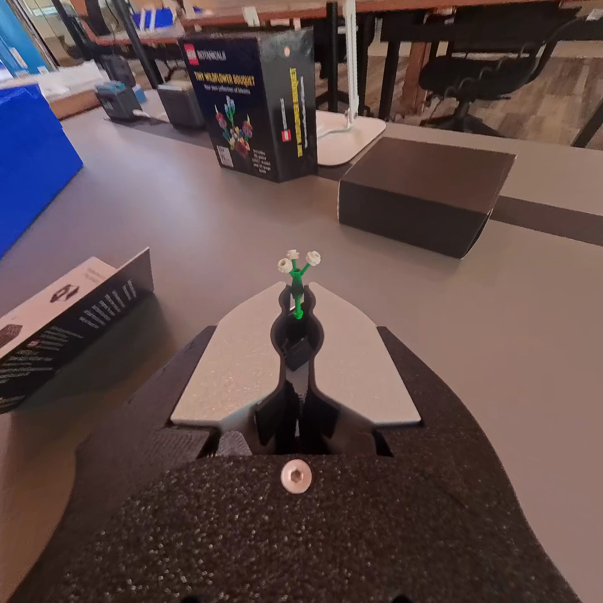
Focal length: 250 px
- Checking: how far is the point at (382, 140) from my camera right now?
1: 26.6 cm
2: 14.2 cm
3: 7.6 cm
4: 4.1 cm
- 1
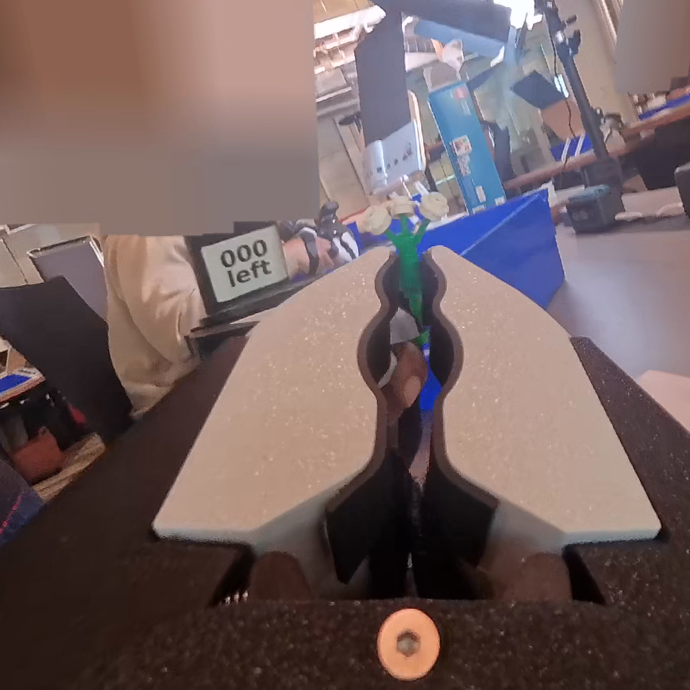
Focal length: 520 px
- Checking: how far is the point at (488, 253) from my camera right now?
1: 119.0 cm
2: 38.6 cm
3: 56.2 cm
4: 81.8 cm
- 2
